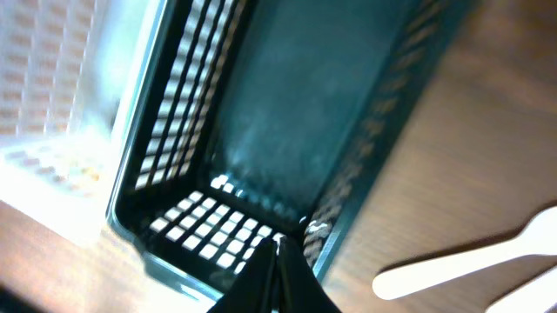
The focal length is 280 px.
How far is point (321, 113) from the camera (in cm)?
21.0
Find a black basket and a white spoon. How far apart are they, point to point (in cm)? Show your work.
Black basket: pixel (275, 105), depth ≈ 21.6 cm
White spoon: pixel (403, 281), depth ≈ 22.3 cm
Gap across the image ≈ 17.1 cm
Depth gap = 22.3 - 21.6 = 0.7 cm
Straight-line distance = sqrt(gap across the image^2 + depth gap^2) = sqrt(17.1^2 + 0.7^2) = 17.1 cm
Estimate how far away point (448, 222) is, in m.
0.209
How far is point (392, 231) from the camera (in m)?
0.218
